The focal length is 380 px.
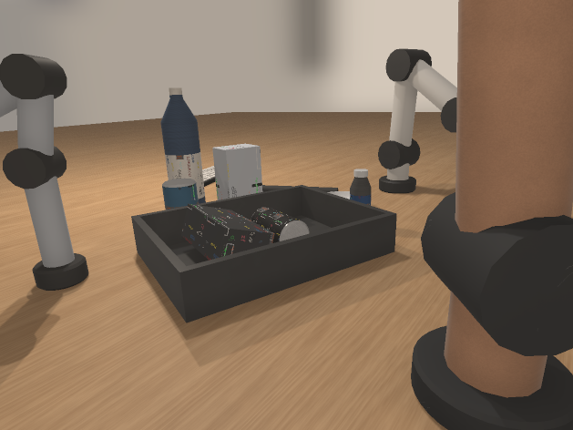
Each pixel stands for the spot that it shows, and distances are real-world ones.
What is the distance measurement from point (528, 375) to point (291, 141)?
216.7cm

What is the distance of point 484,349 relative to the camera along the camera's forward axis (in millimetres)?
323

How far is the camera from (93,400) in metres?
0.385

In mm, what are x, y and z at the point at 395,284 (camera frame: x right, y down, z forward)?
(170, 108, 592)

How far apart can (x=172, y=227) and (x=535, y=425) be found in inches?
25.48

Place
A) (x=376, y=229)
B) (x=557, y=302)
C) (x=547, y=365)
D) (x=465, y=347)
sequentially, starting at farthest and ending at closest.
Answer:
(x=376, y=229) → (x=547, y=365) → (x=465, y=347) → (x=557, y=302)

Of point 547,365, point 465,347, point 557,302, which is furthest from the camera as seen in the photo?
point 547,365

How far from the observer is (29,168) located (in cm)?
55.5

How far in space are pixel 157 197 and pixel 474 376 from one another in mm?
1024

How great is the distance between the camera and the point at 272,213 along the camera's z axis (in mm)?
739

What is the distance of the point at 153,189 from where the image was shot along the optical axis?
126.3 centimetres

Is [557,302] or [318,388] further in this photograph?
[318,388]

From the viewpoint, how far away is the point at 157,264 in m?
0.605

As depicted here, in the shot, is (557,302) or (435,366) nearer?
(557,302)

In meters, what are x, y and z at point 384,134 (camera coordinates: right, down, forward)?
(0.671, -0.551, 2.604)

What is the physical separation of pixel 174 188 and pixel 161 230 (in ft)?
0.358

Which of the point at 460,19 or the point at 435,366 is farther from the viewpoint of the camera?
the point at 435,366

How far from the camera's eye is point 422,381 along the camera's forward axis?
0.354m

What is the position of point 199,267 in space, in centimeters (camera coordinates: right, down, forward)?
(-11.4, 6.9, 50.2)

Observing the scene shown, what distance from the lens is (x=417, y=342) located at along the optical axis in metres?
0.403

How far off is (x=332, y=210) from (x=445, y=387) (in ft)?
1.701

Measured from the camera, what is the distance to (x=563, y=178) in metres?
0.269

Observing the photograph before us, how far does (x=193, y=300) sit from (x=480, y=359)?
0.343 meters
